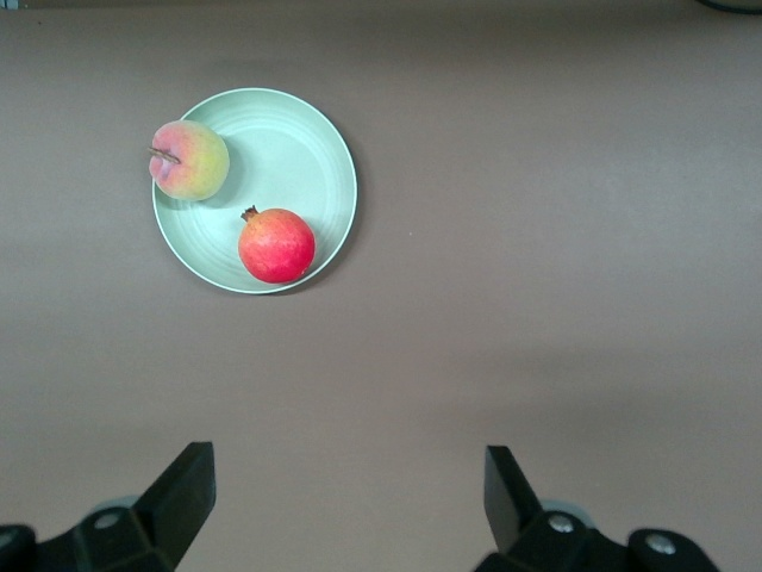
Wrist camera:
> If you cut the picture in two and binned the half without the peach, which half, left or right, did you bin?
Right
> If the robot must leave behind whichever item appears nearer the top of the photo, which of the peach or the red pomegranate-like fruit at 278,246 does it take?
The red pomegranate-like fruit
